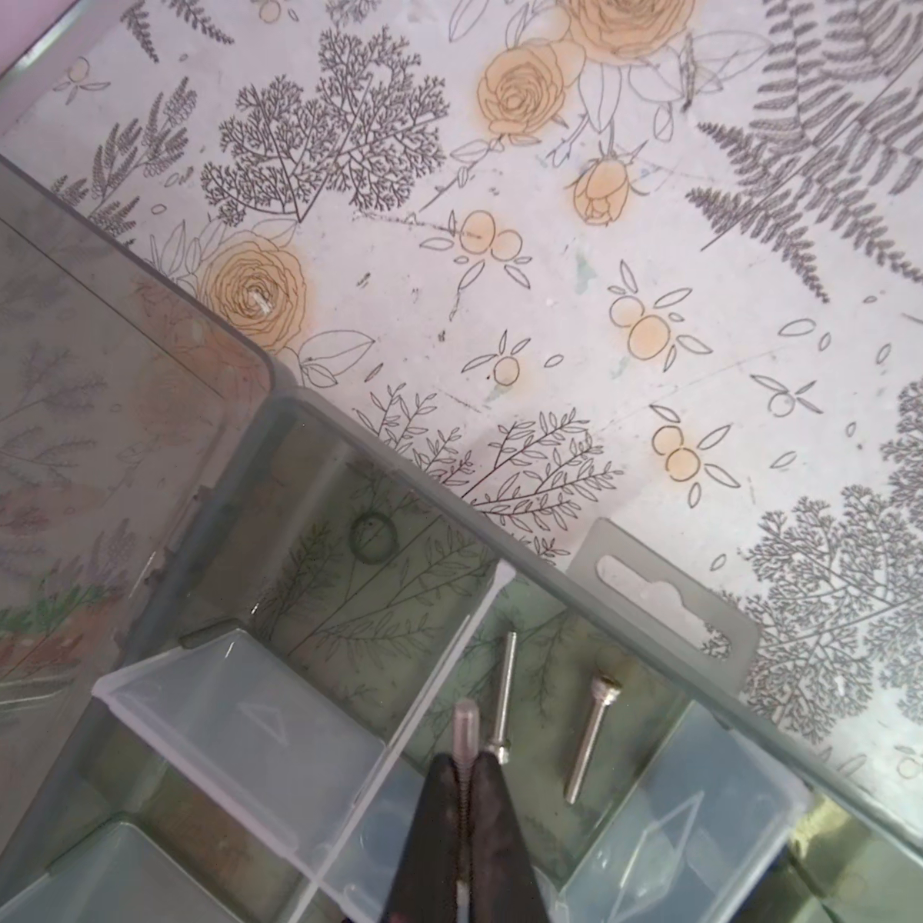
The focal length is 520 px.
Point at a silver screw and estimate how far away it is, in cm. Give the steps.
Position in the image: (604, 687)
Edges: (564, 789), (609, 678)
Apparent size = √((609 − 564)² + (789 − 678)²) = 120 px
Actual size ≈ 3.3 cm
Distance from the camera = focal length × actual size ÷ apparent size = 520 × 3.3 ÷ 120 = 14.3 cm
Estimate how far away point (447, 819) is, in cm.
7.5
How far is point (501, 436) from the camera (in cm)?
15.6
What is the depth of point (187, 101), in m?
0.172
